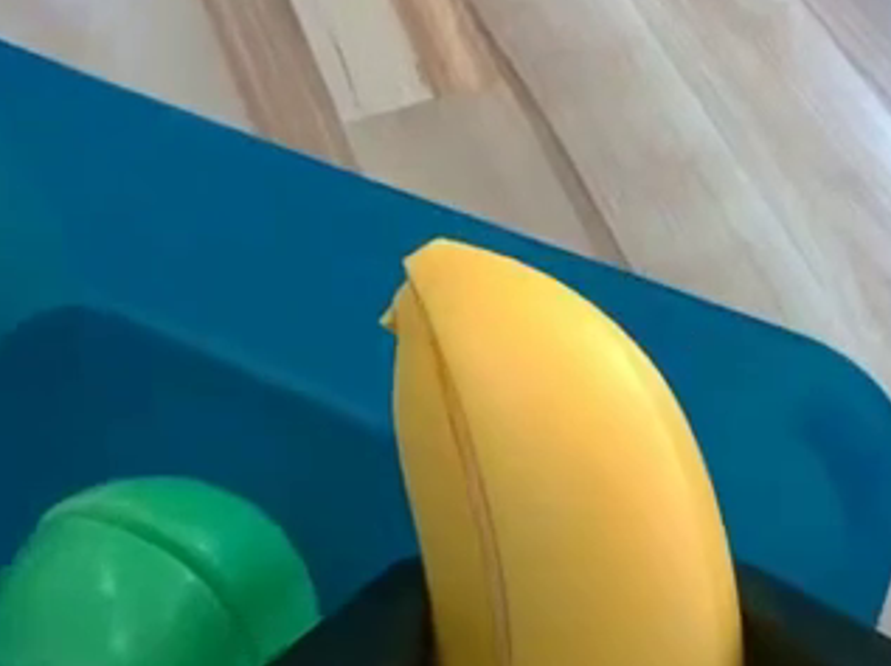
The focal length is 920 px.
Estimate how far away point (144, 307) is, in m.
0.197
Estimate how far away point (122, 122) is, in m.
0.148
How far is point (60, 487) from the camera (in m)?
0.187
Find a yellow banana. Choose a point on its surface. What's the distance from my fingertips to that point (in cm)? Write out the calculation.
Where the fingertips would meet: pixel (595, 605), depth ≈ 10.9 cm
Yellow banana: pixel (555, 642), depth ≈ 8.2 cm
Ahead = object depth − fingertip depth = 8.2 − 10.9 = -2.7 cm
Right of the fingertips ≈ -0.6 cm
Down from the fingertips ≈ -0.1 cm
Straight-line distance = √(ahead² + right² + down²) = √((-2.7)² + (-0.6)² + (-0.1)²) = 2.8 cm
